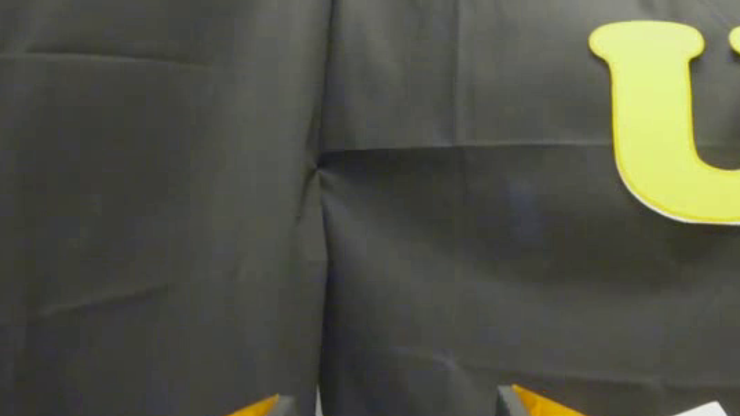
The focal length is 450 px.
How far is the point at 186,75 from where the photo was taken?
65.4 centimetres

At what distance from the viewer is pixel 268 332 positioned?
31.19 inches

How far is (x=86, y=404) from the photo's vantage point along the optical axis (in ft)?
1.661

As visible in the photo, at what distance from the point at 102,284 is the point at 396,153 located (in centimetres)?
55.2

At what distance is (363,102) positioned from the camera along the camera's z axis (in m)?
0.838

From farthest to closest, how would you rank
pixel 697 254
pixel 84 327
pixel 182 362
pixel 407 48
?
pixel 407 48
pixel 182 362
pixel 84 327
pixel 697 254

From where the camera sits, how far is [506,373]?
25.36 inches

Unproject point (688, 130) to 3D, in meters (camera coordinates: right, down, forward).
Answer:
(0.427, -0.121, 0.472)

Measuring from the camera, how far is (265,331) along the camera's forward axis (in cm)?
78.6

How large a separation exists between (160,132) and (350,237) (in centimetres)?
41.5

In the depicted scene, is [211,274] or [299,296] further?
[299,296]

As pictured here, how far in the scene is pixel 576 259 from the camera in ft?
1.912

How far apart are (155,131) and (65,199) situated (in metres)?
0.186

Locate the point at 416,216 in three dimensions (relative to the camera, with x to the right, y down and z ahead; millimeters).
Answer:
(81, 18, 755)

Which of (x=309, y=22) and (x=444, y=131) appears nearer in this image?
(x=444, y=131)

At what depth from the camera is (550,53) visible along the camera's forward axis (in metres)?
0.607

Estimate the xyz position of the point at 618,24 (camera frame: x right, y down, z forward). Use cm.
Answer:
(36.7, -31.4, 52.7)

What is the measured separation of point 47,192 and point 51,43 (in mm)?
240

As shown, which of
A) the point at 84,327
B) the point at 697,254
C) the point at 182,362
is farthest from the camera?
the point at 182,362

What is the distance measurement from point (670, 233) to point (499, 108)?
343 mm

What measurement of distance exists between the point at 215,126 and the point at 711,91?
77.5 centimetres

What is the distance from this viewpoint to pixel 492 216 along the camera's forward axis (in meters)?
0.667

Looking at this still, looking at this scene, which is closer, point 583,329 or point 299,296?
point 583,329
